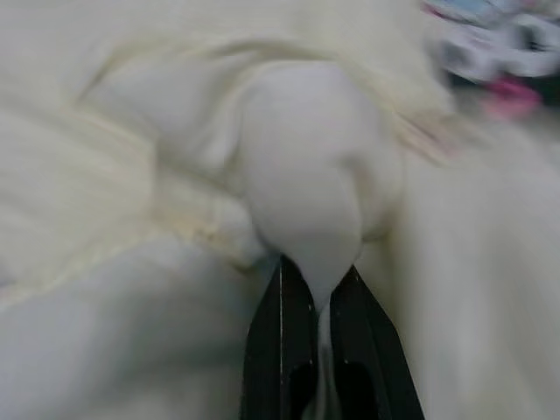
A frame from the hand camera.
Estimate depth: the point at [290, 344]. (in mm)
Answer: 68
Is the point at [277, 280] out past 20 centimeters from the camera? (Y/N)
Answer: N
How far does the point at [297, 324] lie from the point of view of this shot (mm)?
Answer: 72
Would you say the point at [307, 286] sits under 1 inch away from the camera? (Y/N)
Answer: N
